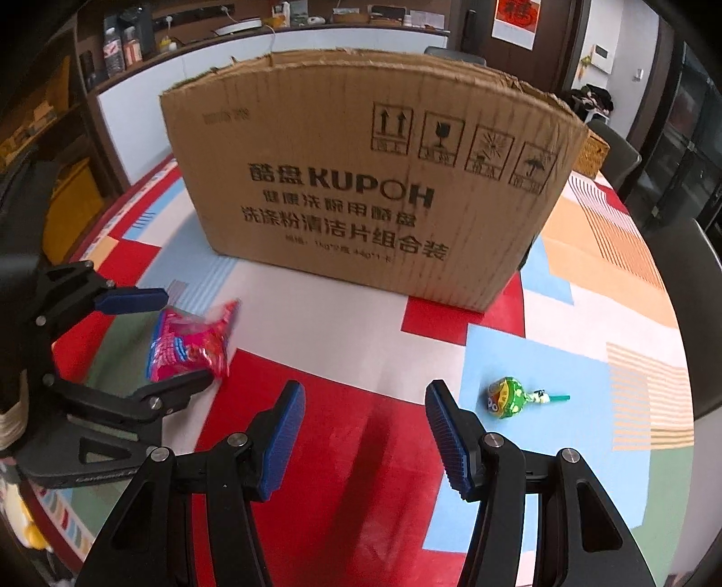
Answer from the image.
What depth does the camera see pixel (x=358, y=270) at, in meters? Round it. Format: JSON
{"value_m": 0.19}

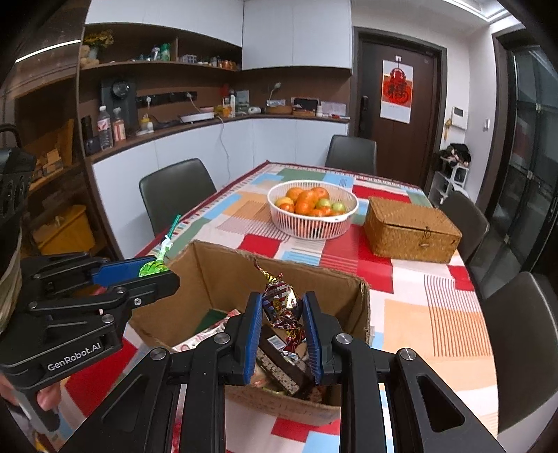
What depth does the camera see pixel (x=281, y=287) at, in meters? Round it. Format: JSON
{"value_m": 0.12}

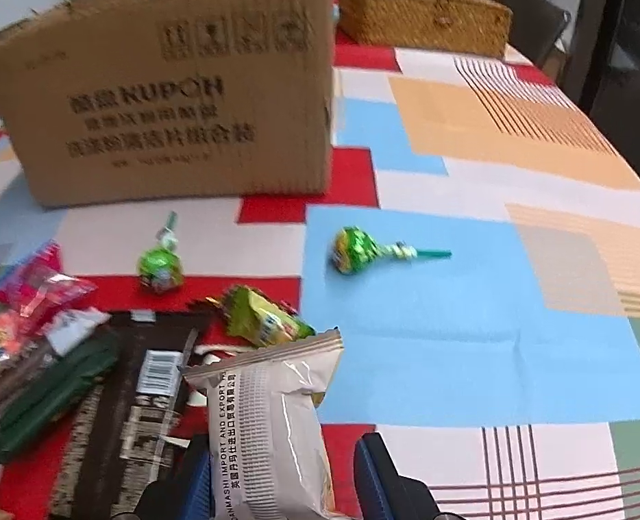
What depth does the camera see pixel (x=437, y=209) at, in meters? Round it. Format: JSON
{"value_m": 0.29}

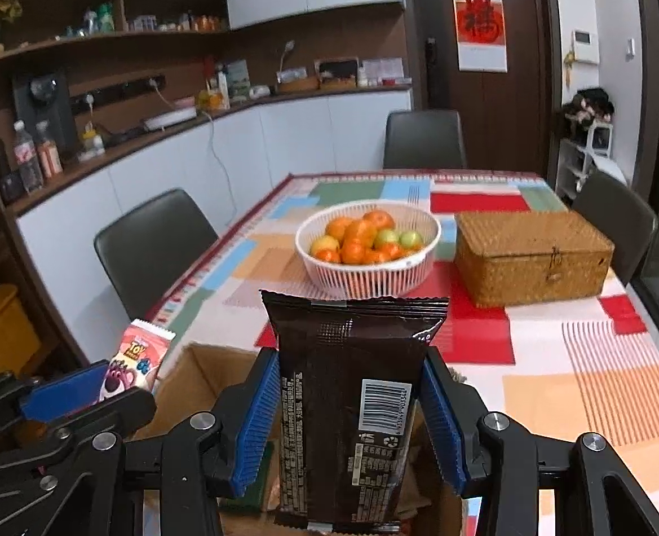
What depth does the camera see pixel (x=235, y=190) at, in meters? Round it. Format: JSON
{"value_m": 1.72}

